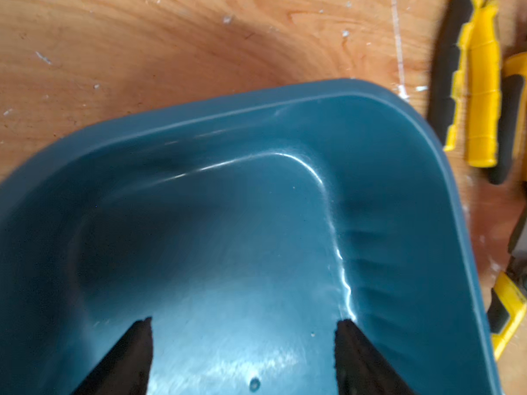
What's the z-distance of the yellow pliers located at (x=467, y=37) from the camera?

8.1 inches

Identify whether the yellow pliers located at (x=467, y=37) is left or right of the gripper in the image.

right

Measure how far the yellow pliers located at (x=467, y=37) sits above or below the gripper's centerline in the wrist view.

2.8 inches up

